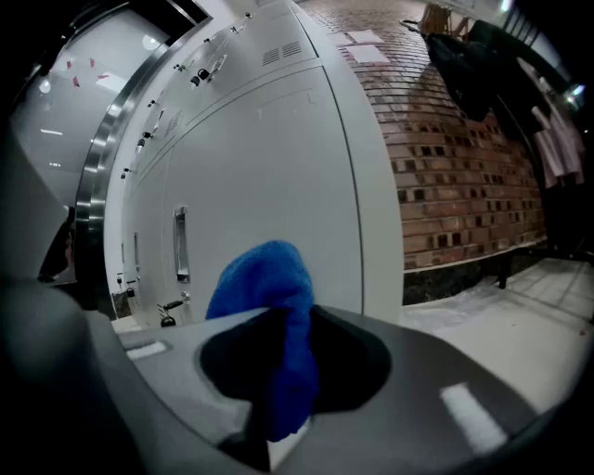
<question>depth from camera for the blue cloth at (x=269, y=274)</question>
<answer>Around 10.2 cm.</answer>
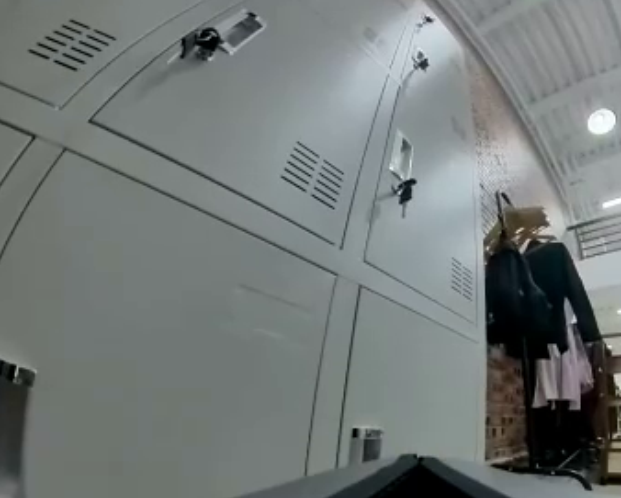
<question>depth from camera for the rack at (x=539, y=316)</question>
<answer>Around 80.9 cm.</answer>
